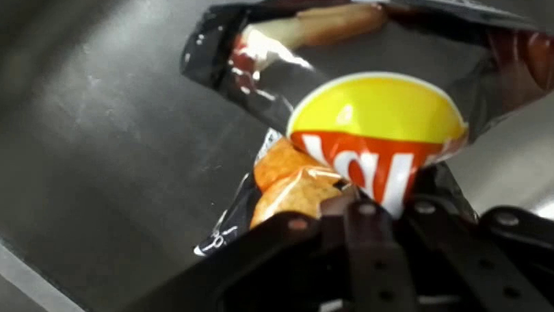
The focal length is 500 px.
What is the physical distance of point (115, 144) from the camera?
1.394ft

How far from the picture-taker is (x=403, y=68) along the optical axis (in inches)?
4.95

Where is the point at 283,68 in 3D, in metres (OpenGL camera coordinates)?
(0.002, 0.023, -0.132)

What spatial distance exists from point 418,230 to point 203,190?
34.5cm

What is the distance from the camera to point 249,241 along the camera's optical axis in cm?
11.4

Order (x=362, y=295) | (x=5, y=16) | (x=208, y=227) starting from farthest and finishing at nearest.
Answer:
1. (x=208, y=227)
2. (x=5, y=16)
3. (x=362, y=295)

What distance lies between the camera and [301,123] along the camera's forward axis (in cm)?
13.3

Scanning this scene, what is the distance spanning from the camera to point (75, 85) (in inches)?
15.79

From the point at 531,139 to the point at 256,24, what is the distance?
33.8cm

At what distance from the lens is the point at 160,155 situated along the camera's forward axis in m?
0.430

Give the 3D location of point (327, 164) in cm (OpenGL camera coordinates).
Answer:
(1.4, -0.2, -13.7)

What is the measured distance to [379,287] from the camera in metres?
0.091

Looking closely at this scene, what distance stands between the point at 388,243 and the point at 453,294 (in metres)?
0.016

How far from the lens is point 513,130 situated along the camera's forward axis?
0.400m

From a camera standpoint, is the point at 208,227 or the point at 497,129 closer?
the point at 497,129

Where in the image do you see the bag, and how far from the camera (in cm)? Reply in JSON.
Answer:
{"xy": [375, 104], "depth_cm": 12.5}

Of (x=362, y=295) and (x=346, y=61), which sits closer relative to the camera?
(x=362, y=295)

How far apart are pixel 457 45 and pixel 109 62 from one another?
1.062 ft
